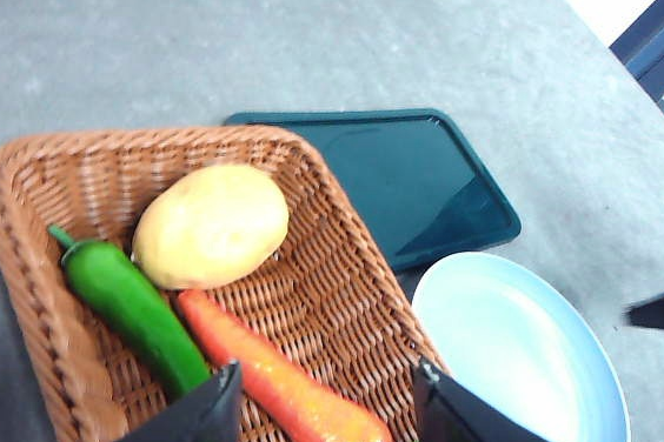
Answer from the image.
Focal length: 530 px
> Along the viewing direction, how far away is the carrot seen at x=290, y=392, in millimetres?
276 millimetres.
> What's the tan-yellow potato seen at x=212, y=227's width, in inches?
2.5 inches.
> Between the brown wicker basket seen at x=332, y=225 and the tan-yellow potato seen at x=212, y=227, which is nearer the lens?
The tan-yellow potato.
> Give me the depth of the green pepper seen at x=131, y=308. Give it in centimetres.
26.5 centimetres.
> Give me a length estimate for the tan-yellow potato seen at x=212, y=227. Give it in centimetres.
8.9 centimetres.
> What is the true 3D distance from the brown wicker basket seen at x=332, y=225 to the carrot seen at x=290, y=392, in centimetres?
11.6 centimetres.
